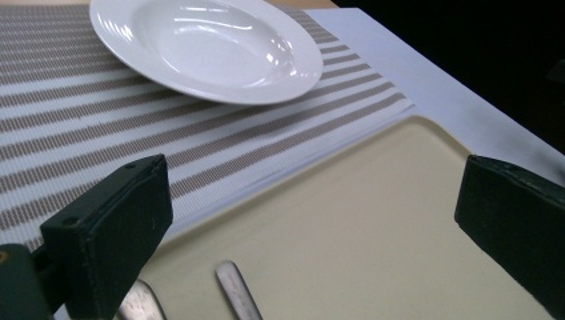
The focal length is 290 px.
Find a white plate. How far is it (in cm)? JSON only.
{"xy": [207, 46], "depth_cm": 30.5}
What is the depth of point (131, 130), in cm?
21.2
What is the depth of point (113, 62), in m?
0.251
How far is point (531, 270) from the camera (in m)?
0.069
